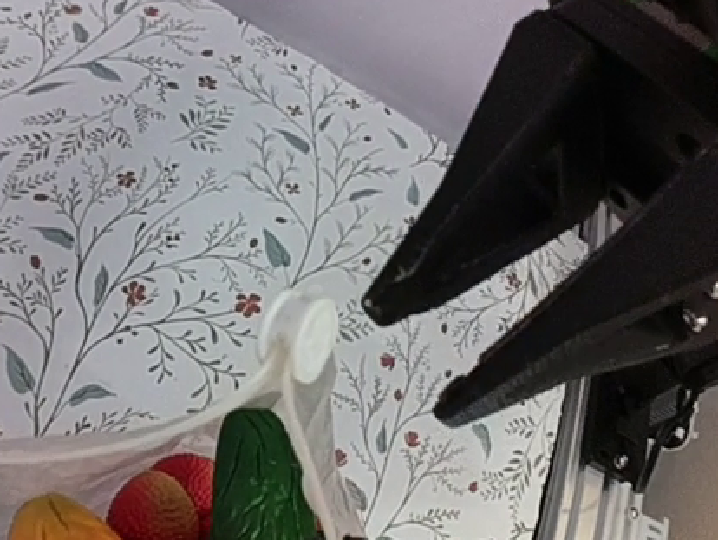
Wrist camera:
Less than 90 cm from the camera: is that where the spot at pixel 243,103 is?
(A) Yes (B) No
(A)
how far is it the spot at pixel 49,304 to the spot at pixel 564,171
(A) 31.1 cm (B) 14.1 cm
(A)
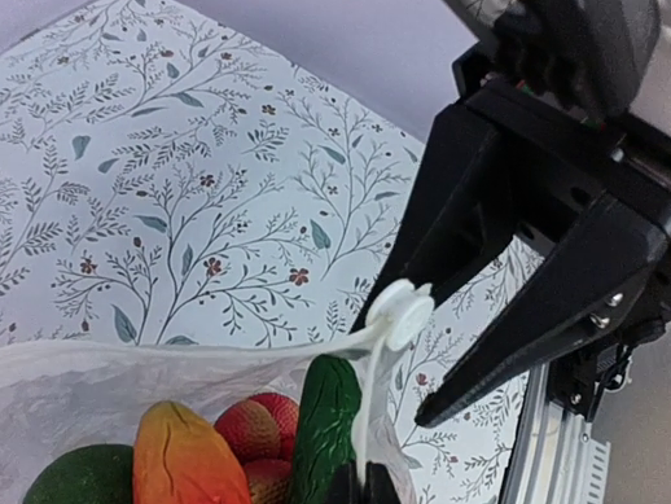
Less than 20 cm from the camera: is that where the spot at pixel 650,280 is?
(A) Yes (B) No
(A)
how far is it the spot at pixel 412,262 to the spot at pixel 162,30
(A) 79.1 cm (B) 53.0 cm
(B)
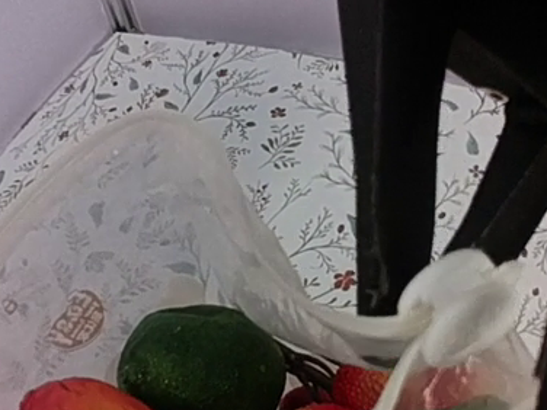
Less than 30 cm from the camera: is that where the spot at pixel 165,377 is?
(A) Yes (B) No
(A)
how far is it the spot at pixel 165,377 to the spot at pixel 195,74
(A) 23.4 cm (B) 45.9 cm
(B)
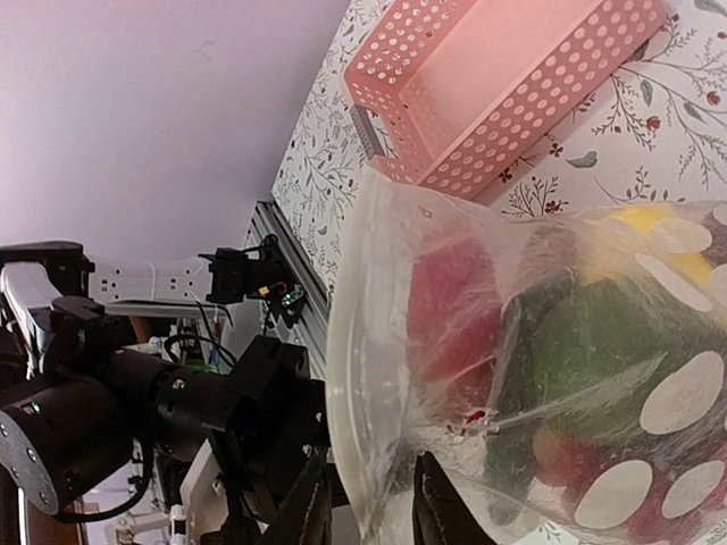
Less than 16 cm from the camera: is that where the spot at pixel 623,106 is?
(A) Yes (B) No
(B)
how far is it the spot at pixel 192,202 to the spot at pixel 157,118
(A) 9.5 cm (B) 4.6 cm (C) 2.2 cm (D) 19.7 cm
(D)
